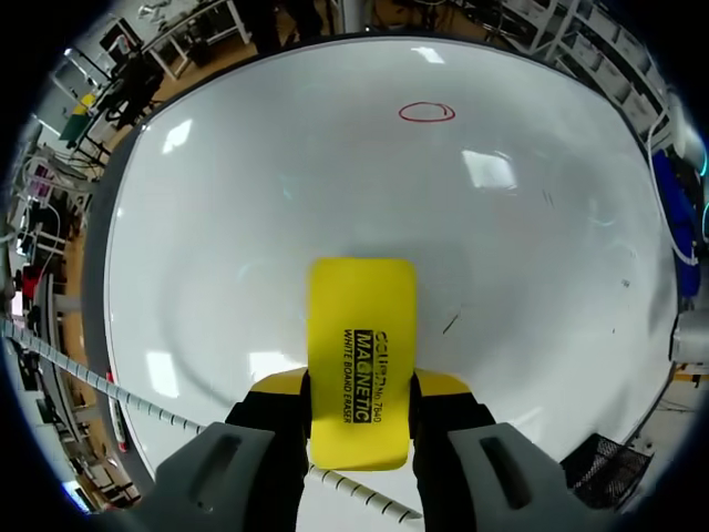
- Find the depth of the spot at pixel x=194, y=147. Answer in inches.
= 6.3
- From this vantage point, how far off is the spot at pixel x=517, y=235 in inches?
= 5.1
- Report the point-to-point distance between the spot at pixel x=187, y=239 and the spot at pixel x=268, y=95. Answer in inches.
= 5.9
